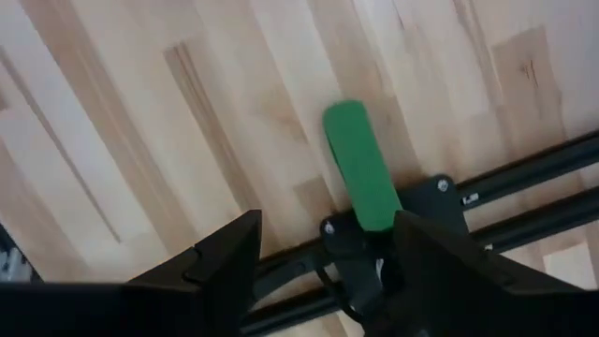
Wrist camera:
Of the pair the surface at 263,301 and the surface at 365,201, the one farther out is the surface at 263,301.
In this image, the surface at 210,80 is behind the surface at 231,293 by roughly 19.4 cm.
The camera is separated from the surface at 21,151 by 28.6 cm.
The photo places the surface at 68,227 at a depth of 30.6 cm.
